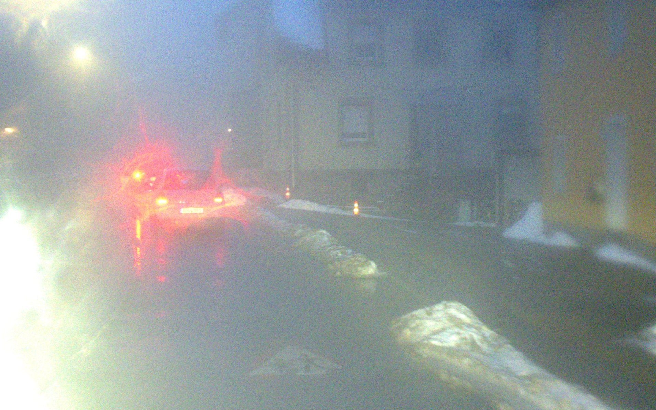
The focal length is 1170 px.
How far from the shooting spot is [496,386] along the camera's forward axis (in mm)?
8839

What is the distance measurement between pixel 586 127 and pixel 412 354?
16.8m

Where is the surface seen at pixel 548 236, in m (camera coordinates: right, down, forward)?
(5.64, 0.91, 29.72)

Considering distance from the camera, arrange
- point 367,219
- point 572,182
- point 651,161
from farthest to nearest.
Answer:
point 367,219
point 572,182
point 651,161

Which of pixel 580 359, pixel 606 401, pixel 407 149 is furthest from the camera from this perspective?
pixel 407 149

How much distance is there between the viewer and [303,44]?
39.7 meters

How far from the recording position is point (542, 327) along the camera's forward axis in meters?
12.5

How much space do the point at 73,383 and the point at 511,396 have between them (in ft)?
10.6

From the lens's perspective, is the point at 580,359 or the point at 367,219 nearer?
the point at 580,359

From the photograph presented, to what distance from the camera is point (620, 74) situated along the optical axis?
23998 mm

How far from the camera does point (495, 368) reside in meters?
9.51

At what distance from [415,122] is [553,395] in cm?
3195

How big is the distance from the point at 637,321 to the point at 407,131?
26.8 metres

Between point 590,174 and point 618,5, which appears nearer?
point 618,5

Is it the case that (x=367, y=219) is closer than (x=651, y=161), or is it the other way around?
(x=651, y=161)

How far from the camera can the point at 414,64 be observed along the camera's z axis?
3998cm

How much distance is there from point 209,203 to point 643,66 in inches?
379

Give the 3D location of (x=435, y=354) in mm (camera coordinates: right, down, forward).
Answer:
(946, 1325, 10136)

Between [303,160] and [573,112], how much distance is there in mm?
13530

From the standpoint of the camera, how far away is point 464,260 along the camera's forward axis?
62.0 feet

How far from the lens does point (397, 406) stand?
8004 mm

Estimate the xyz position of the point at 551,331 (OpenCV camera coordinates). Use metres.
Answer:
(2.33, 1.34, 12.07)

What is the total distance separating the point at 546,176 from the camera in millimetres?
34215
